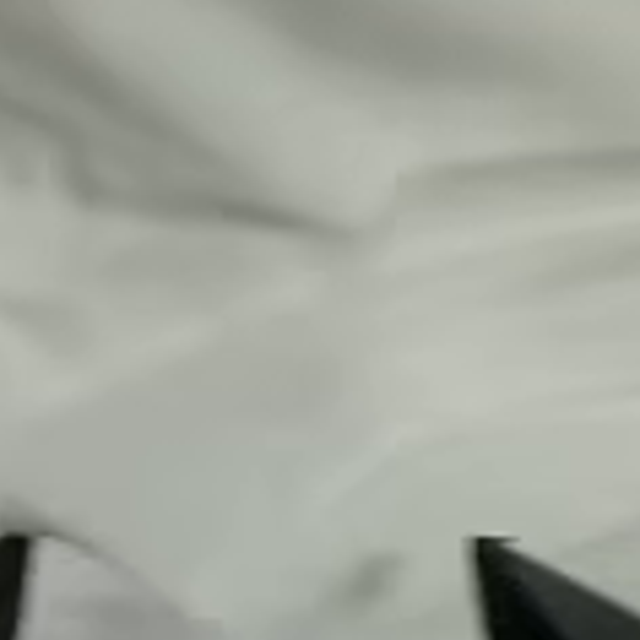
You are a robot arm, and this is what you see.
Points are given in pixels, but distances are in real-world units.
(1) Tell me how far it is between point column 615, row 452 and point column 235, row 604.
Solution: about 7.6 cm
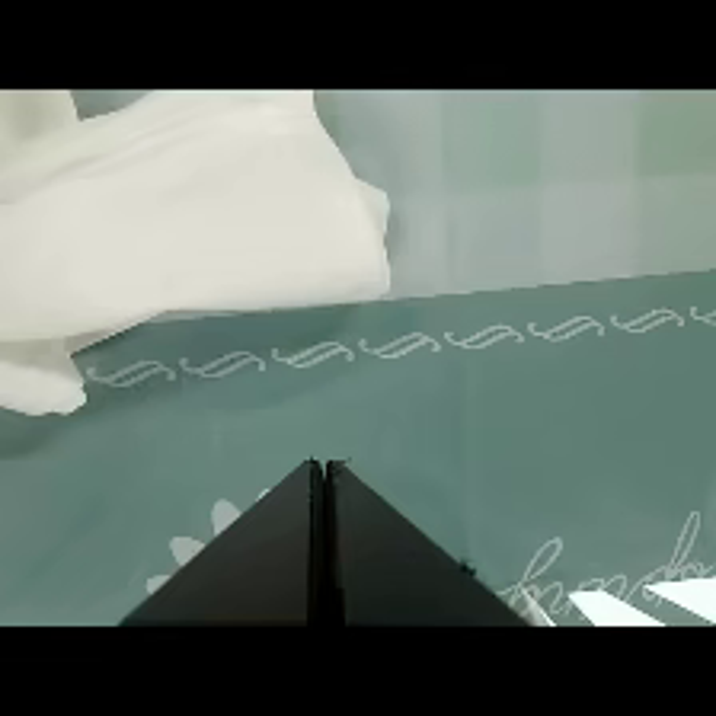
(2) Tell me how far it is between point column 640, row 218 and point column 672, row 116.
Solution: about 4.1 cm
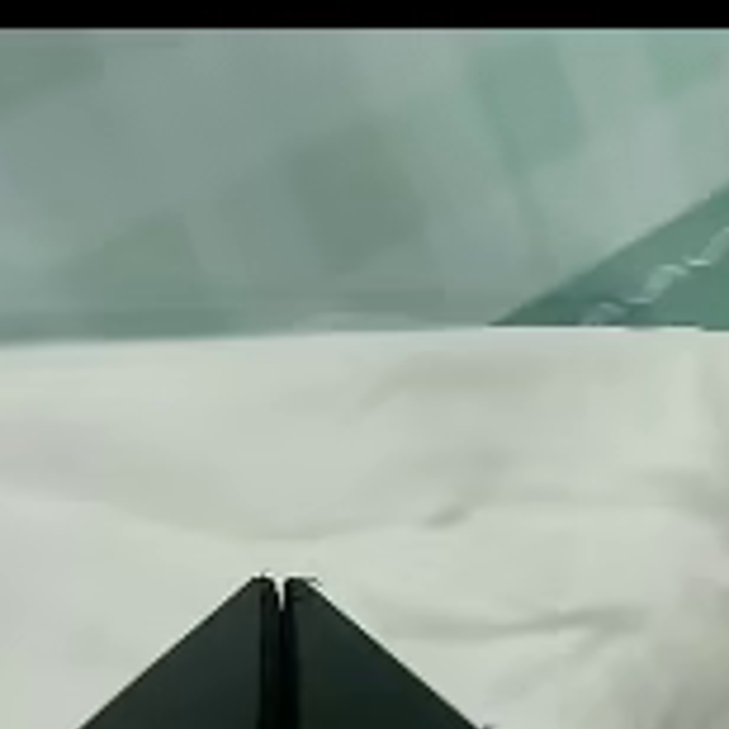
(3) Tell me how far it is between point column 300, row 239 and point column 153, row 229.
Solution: about 4.8 cm
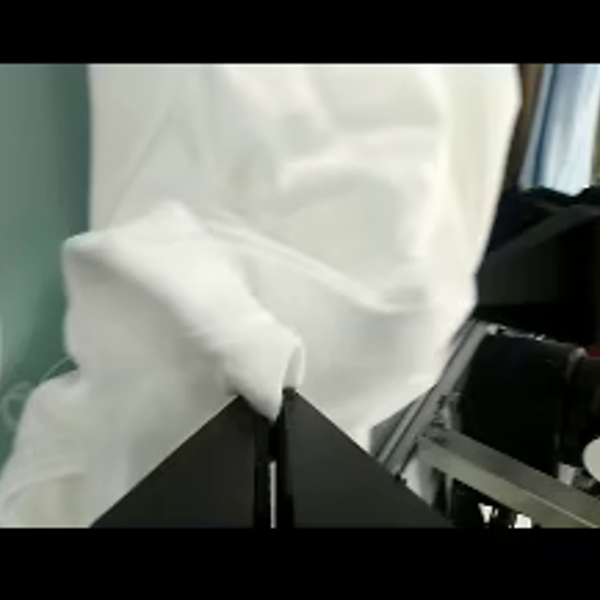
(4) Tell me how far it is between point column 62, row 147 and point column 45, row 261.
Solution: about 3.3 cm
